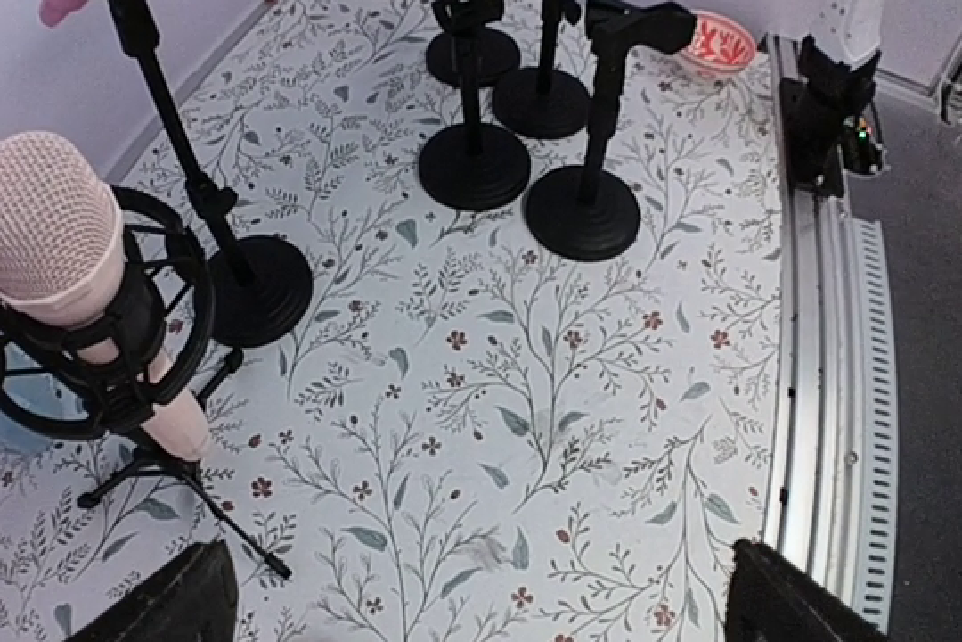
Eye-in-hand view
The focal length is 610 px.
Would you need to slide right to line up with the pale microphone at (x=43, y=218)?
No.

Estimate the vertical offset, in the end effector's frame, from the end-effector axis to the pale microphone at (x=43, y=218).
Up 1.7 inches.

